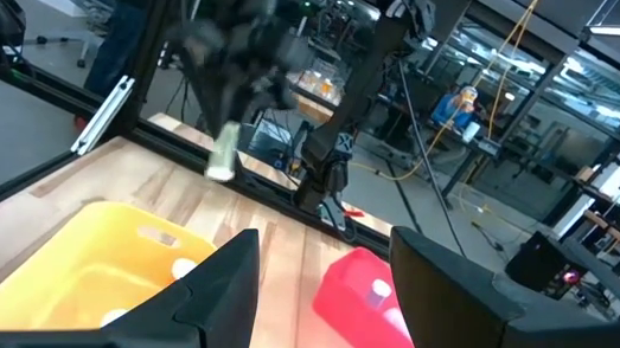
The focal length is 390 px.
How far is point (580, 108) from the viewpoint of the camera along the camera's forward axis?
472.2cm

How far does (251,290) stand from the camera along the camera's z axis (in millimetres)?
91

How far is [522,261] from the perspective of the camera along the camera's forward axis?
11.064ft

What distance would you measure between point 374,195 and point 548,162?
2.830 meters

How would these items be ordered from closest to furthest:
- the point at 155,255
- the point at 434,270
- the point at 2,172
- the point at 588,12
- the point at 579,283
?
the point at 434,270, the point at 155,255, the point at 2,172, the point at 579,283, the point at 588,12

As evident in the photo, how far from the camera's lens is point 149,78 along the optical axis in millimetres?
638

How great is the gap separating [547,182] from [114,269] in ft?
17.958

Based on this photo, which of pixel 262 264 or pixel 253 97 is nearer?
pixel 253 97

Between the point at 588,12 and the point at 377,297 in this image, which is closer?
the point at 377,297

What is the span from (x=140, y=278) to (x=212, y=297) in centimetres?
39.4

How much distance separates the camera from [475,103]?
4.587 meters

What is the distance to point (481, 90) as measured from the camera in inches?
185.03

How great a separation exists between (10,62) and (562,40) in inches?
207.63

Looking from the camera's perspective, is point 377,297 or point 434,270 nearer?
point 434,270

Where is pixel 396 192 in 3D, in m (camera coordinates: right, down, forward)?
(0.858, 0.185, 3.898)

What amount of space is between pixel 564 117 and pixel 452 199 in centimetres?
168.6

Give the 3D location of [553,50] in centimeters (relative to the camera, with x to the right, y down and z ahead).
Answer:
(278.6, -141.9, 453.1)

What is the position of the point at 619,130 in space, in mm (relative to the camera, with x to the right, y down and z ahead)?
(3722, -518, 4756)

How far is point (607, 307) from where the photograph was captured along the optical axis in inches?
126.87

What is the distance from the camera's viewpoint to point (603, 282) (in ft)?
9.730

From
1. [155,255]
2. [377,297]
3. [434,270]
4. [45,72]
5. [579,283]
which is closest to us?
[434,270]

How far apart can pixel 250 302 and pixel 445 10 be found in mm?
5057

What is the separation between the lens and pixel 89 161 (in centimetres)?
56.1
